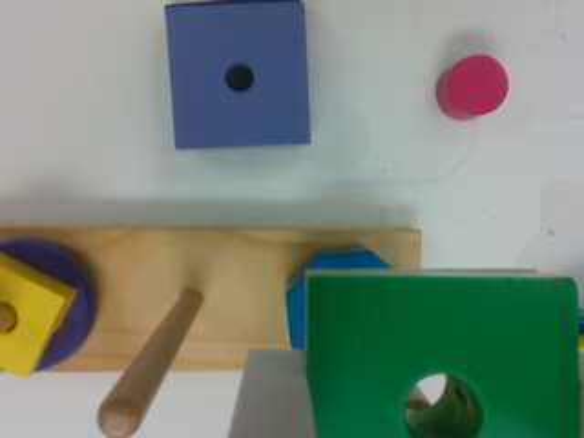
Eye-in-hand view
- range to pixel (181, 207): 35.3 cm
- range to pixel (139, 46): 34.5 cm
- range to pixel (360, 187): 35.6 cm
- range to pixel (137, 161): 35.1 cm
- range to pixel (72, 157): 34.9 cm
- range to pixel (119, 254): 33.7 cm
